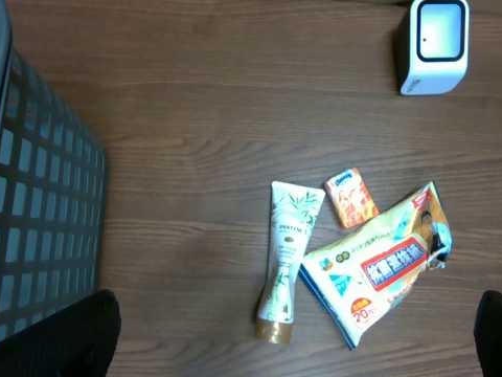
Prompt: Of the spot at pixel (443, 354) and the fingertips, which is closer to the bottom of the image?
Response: the spot at pixel (443, 354)

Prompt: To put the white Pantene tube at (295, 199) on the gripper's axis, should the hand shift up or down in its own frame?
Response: down

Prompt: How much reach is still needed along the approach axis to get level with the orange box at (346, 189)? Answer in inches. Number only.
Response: 14.3

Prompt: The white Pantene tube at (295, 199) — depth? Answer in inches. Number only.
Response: 18.9

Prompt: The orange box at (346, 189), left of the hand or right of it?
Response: right

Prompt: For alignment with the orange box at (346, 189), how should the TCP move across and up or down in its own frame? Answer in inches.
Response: 3.1 to the right and 5.5 down

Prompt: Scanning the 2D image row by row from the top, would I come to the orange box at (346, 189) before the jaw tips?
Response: yes

